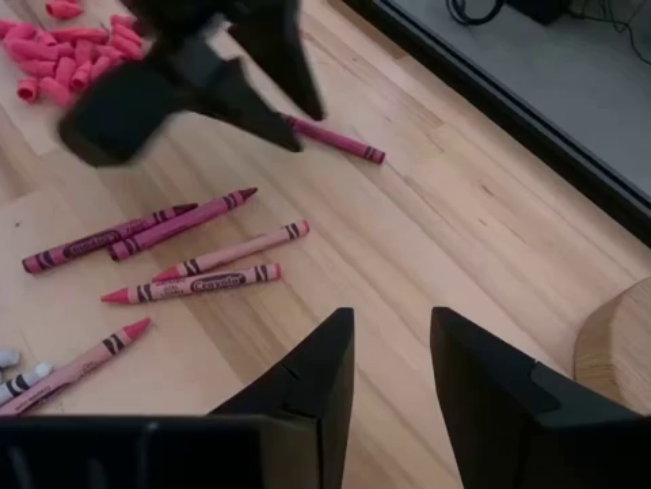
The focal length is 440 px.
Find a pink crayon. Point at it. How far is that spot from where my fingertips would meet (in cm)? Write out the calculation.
Where the fingertips would meet: at (399, 322), depth ≈ 10.9 cm
Pink crayon: at (212, 209), depth ≈ 25.9 cm
Ahead = object depth − fingertip depth = 25.9 − 10.9 = 15.0 cm
Right of the fingertips ≈ -9.6 cm
Down from the fingertips ≈ -4.1 cm
Total distance = √(ahead² + right² + down²) = √(15.0² + (-9.6)² + (-4.1)²) = 18.3 cm
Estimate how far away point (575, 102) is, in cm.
180.3
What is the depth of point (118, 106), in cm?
17.6
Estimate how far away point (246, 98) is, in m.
0.227
